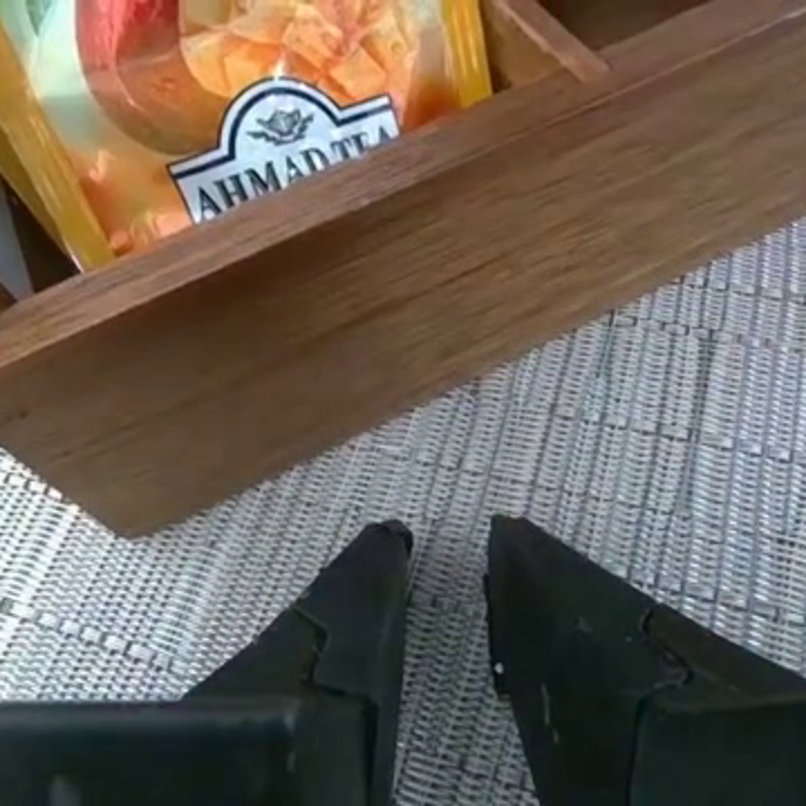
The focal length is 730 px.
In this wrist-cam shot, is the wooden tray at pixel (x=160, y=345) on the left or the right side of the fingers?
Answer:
Left.
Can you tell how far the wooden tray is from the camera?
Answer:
Approximately 7.9 centimetres.
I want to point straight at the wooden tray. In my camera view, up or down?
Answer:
Up.
